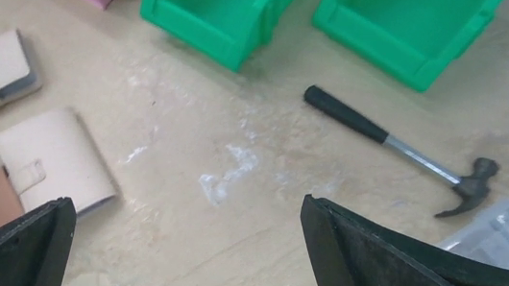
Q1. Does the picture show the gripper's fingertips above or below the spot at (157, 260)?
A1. The gripper's fingertips appear above the spot at (157, 260) in the picture.

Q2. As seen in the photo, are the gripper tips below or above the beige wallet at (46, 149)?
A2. In the photo, the gripper tips are below the beige wallet at (46, 149).

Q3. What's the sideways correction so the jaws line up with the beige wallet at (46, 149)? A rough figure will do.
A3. 128 millimeters left.

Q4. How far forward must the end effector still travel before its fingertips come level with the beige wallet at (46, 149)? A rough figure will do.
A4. 173 millimeters or so.

